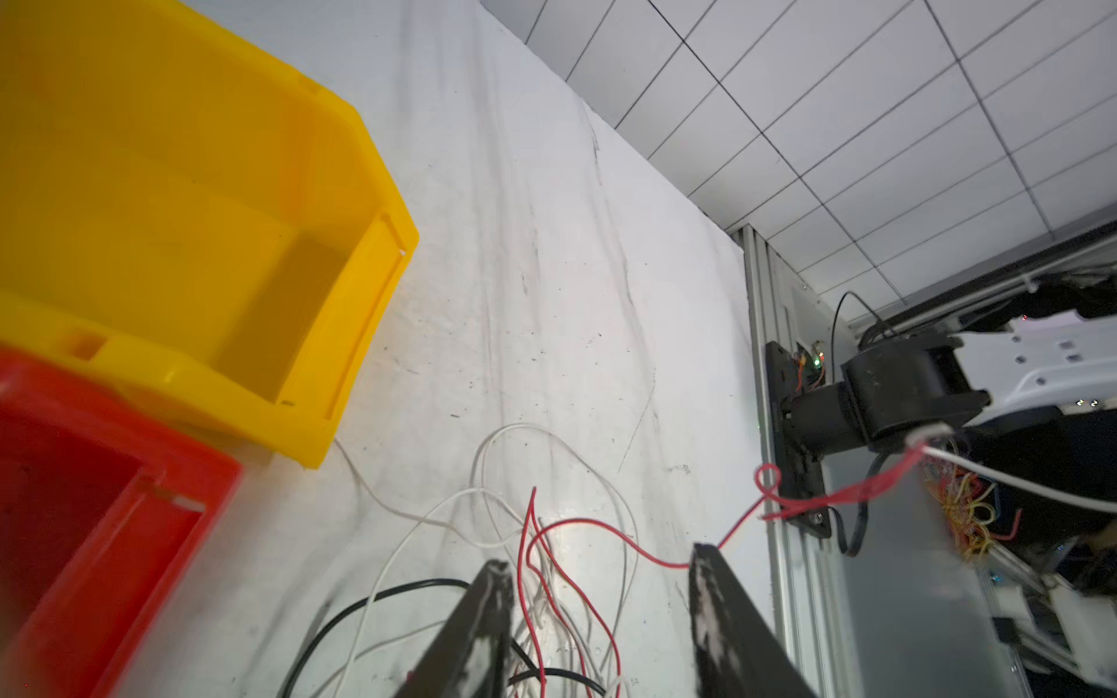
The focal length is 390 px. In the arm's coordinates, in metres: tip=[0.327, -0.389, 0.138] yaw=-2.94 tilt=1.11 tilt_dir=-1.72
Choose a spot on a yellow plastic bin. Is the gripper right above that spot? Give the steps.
Yellow plastic bin: at (211, 238)
Spot straight below the gripper: (436, 584)
Offset right in the image ≈ -0.125 m
Offset up in the image ≈ 0.124 m
Image right, in the arm's axes = (cos(yaw), sin(yaw)) = (cos(-2.94), sin(-2.94)) = (-0.980, -0.200)
Image up, in the arm's axes = (-sin(yaw), cos(yaw)) = (0.200, -0.980)
Move = offset right * image right + offset up * image up = -0.125 * (-0.980, -0.200) + 0.124 * (0.200, -0.980) = (0.147, -0.097) m
New position = tip + move = (0.327, -0.389) + (0.147, -0.097) = (0.474, -0.486) m
Length of the move = sqrt(0.147^2 + (-0.097)^2) = 0.176 m
Lined up (within 0.02 m)? 0.176 >= 0.02, so no
